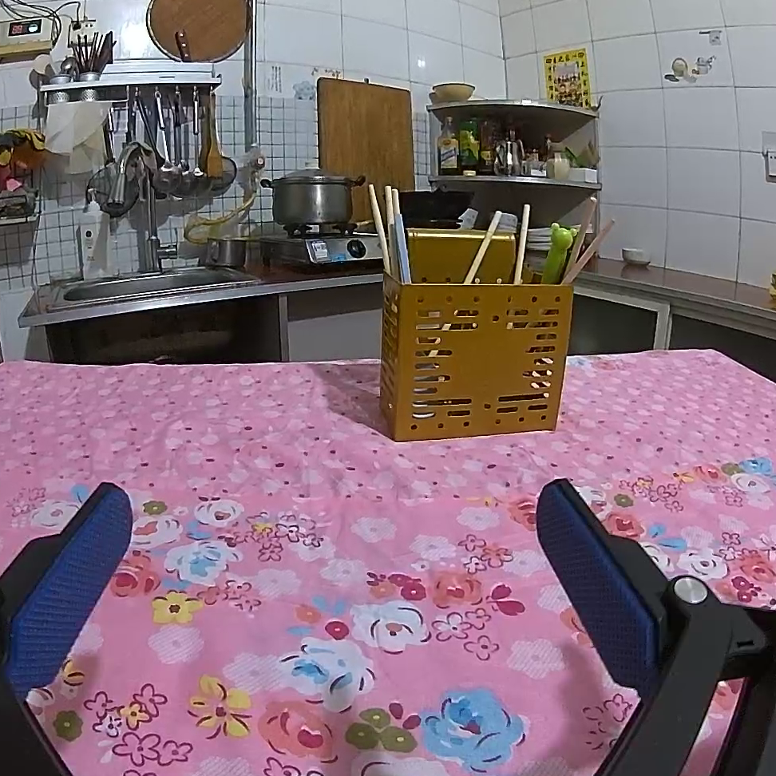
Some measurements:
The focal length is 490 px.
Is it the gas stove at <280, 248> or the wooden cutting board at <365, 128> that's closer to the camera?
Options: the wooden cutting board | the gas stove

the gas stove

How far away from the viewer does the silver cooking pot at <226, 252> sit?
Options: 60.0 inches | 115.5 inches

60.0 inches

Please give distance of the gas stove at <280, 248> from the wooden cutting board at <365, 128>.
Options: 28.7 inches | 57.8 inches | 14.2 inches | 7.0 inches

28.7 inches

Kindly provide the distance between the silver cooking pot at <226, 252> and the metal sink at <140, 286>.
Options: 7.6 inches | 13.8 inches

13.8 inches

